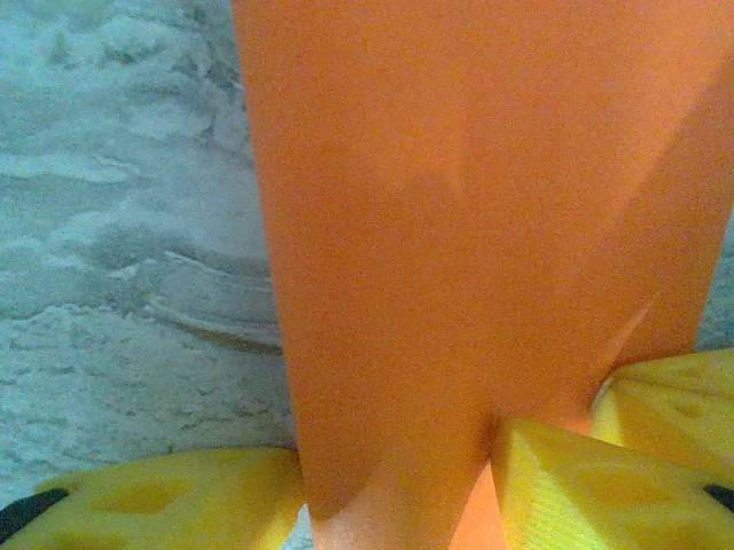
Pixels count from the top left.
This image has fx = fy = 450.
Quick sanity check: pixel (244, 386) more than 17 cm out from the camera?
no
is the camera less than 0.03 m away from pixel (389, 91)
no
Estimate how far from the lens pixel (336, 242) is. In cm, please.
6.8 cm
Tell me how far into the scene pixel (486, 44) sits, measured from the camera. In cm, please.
6.3 cm
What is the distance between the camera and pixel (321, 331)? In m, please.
0.073 m
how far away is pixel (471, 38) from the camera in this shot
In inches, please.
2.4 in
